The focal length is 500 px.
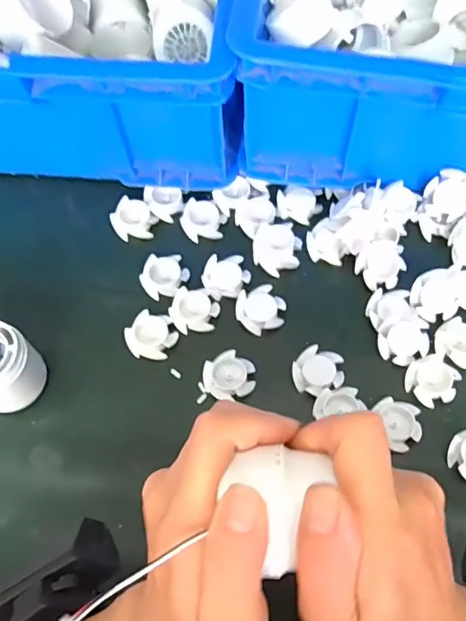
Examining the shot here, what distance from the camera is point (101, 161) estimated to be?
49.2 centimetres

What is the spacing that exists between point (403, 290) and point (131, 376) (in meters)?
0.240

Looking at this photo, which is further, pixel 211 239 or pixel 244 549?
pixel 211 239

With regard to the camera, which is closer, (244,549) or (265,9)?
(244,549)

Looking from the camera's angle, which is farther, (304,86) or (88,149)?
(88,149)

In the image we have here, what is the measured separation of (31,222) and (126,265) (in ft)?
0.341

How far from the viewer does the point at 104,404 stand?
1.338 ft

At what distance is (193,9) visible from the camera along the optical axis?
1.604 feet

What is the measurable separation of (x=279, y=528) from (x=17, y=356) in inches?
10.51

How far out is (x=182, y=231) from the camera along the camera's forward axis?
1.588 feet

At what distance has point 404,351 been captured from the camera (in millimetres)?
398

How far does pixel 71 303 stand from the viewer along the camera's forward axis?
0.456 m

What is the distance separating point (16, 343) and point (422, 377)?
310 mm

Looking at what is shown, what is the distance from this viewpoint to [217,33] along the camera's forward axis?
1.367 feet

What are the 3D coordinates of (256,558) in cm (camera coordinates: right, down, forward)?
(0.8, 8.7, 16.3)

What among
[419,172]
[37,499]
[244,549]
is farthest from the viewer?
[419,172]

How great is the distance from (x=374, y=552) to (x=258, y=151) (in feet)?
1.230

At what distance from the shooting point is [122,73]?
414 millimetres

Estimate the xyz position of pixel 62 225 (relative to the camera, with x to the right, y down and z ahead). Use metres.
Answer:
(-0.156, -0.072, 0.500)

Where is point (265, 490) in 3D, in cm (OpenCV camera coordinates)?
(1.2, 6.9, 18.1)

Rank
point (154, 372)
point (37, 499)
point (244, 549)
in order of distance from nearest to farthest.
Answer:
1. point (244, 549)
2. point (37, 499)
3. point (154, 372)

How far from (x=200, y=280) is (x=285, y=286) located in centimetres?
7.5

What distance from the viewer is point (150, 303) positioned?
0.451 meters
